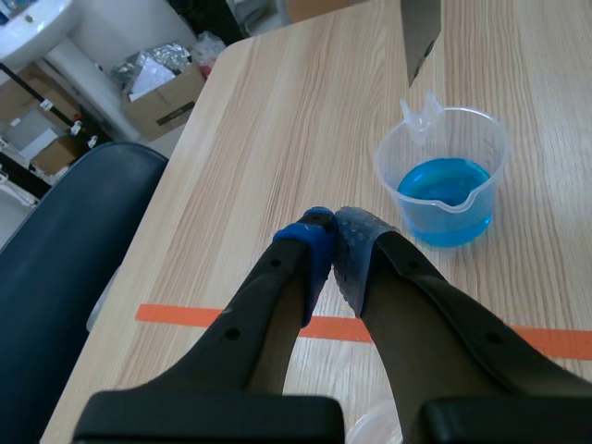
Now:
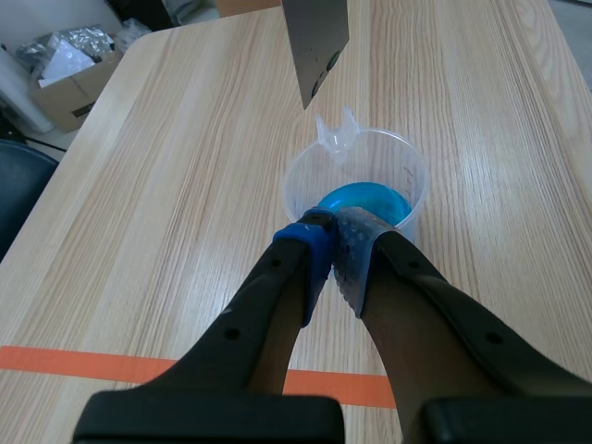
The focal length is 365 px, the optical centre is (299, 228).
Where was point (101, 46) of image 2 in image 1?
[180, 60]
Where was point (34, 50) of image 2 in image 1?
[125, 69]
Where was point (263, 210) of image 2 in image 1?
[350, 188]
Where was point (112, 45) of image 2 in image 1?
[189, 58]
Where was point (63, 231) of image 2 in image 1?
[178, 214]
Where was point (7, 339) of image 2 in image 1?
[144, 298]
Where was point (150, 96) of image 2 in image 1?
[241, 97]
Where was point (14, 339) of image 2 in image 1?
[149, 299]
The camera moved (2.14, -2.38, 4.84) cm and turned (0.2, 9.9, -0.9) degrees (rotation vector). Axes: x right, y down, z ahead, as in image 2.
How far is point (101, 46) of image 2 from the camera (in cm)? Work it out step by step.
In image 1: (180, 60)
Lens distortion: small
With the camera's turn undone = (180, 60) rotated by (-0.2, -9.9, 0.9) degrees = (109, 46)
Shift in x = 109 - 101 = 8 px, too small to triangulate
Depth ≈ 205.8 cm
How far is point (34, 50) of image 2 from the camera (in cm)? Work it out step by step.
In image 1: (125, 69)
Lens distortion: small
With the camera's turn undone = (125, 69) rotated by (-0.2, -9.9, 0.9) degrees = (43, 50)
Shift in x = 43 - 34 = 9 px, too small to triangulate
Depth ≈ 201.1 cm
